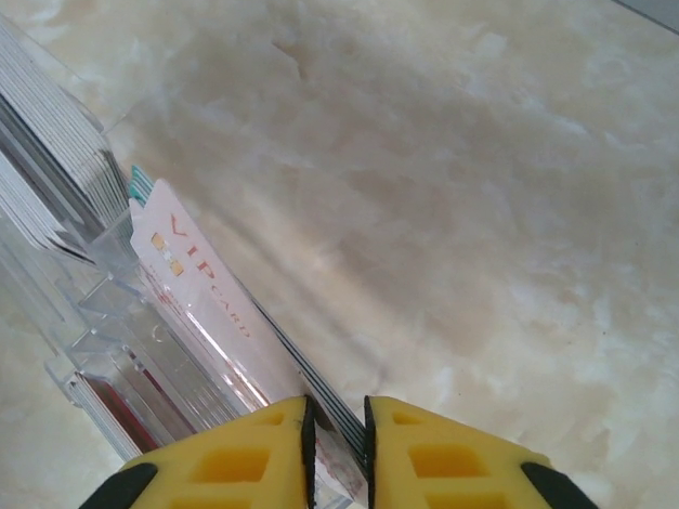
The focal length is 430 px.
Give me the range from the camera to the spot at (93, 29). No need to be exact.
~0.24 m
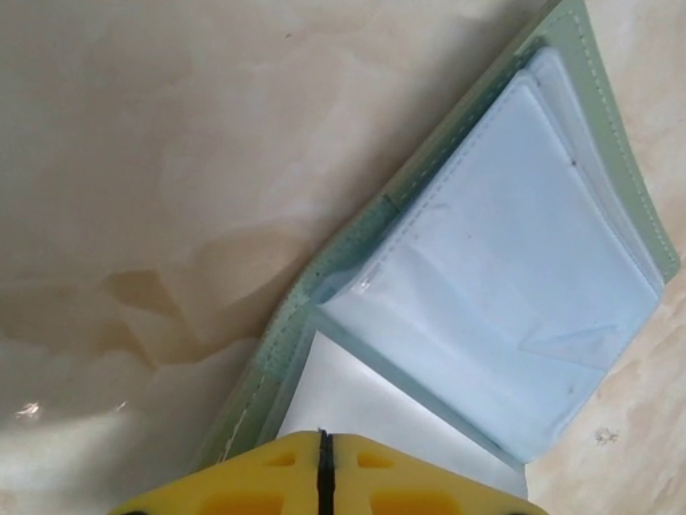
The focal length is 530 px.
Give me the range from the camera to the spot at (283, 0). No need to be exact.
~0.09 m
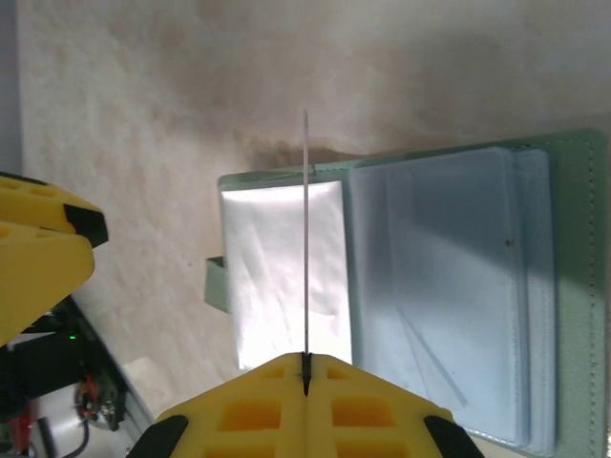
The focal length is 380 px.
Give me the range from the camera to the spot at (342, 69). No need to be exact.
~0.16 m
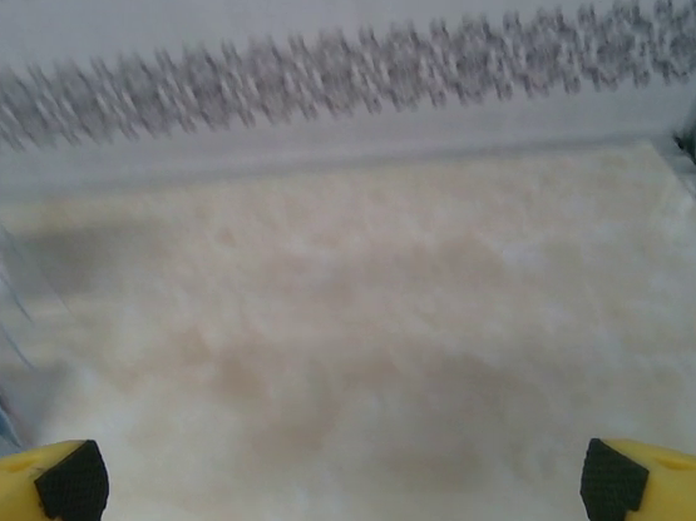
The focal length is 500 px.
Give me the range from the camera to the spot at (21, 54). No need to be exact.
~0.42 m
